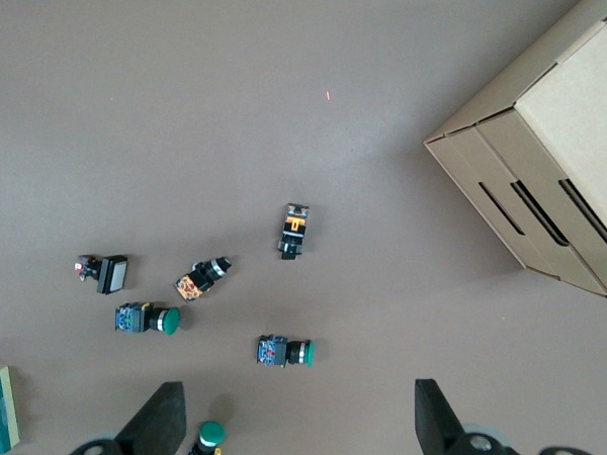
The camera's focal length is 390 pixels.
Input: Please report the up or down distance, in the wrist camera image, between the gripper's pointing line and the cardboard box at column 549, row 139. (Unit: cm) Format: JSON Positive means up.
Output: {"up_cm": 12.5}
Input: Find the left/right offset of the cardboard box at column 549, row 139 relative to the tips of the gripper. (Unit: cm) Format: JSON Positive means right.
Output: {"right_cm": 18.6}
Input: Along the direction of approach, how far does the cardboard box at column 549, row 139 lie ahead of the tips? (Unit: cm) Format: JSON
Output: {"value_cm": 15.1}
